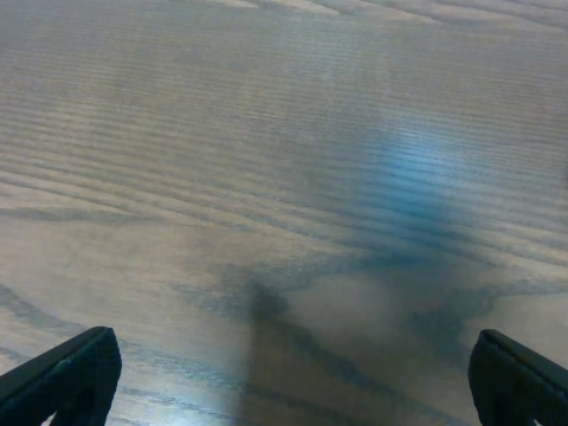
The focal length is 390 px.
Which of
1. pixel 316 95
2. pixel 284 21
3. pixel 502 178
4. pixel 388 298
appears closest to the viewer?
pixel 388 298

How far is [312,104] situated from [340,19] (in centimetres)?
8.2

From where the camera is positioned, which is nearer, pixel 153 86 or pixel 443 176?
pixel 443 176

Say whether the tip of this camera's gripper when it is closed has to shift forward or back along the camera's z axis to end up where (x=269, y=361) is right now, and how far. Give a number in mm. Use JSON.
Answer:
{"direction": "forward", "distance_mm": 85}

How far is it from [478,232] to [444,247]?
0.021m

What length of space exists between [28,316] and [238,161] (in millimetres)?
137

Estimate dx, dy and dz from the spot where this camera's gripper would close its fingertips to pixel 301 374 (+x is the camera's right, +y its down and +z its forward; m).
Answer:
(0.007, 0.041, 0.082)

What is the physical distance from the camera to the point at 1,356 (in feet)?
0.620

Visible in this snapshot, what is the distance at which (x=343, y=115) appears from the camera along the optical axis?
0.240 meters

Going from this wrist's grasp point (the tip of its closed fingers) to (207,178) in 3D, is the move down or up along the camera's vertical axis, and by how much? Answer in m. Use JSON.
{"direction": "up", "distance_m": 0.054}

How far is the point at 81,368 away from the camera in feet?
0.273

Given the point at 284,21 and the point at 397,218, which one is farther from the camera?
the point at 284,21

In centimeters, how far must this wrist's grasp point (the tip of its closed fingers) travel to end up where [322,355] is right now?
9.3

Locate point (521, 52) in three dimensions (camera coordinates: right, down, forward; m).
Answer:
(0.160, -0.108, 0.255)

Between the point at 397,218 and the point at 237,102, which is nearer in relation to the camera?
the point at 397,218

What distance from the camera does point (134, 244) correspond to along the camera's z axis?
8.30 inches

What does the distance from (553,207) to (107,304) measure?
9.54 inches

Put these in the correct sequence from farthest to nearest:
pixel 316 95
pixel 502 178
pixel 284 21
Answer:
pixel 284 21
pixel 316 95
pixel 502 178

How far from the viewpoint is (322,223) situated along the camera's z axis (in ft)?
0.687

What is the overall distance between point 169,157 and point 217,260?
0.074 metres

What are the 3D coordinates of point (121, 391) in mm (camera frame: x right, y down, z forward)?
(-76, 83, 179)

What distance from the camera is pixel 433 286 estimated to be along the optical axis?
0.191 m

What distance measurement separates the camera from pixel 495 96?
0.788 feet

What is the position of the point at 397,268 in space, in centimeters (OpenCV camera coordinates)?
(5.8, 2.8, 19.6)

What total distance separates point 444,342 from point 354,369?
0.146 ft

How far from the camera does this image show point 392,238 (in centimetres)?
20.3

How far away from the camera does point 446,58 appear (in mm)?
257
